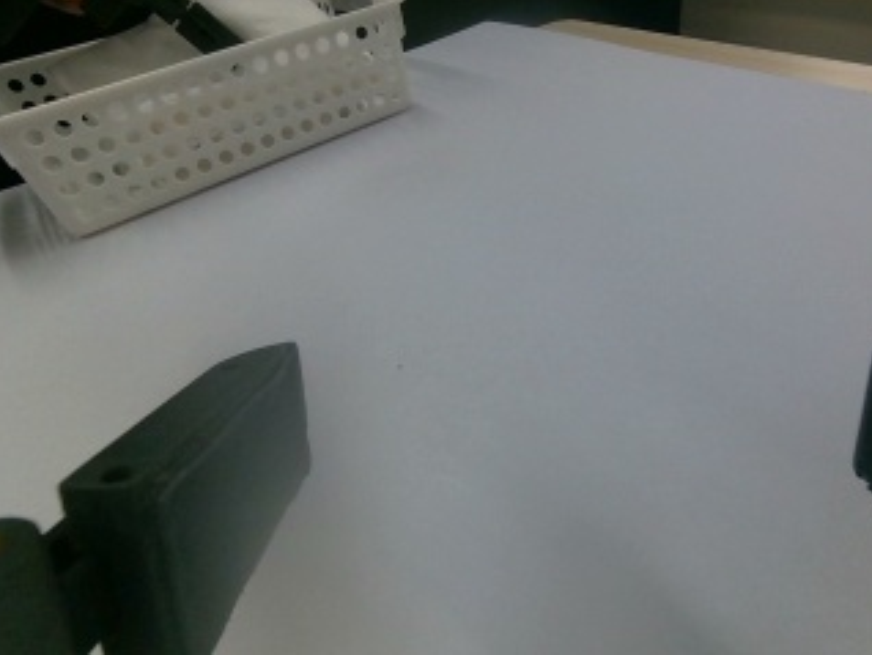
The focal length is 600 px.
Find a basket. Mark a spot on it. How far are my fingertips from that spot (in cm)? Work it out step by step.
Where the fingertips would meet: pixel (572, 359), depth ≈ 11.2 cm
Basket: pixel (122, 146), depth ≈ 33.6 cm
Forward = object depth − fingertip depth = 33.6 − 11.2 = 22.4 cm
Right of the fingertips ≈ -23.8 cm
Down from the fingertips ≈ -10.8 cm
Total distance = √(forward² + right² + down²) = √(22.4² + (-23.8)² + (-10.8)²) = 34.4 cm
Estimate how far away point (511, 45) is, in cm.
53.6
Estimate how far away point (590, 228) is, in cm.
28.6
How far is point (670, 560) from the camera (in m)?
0.160
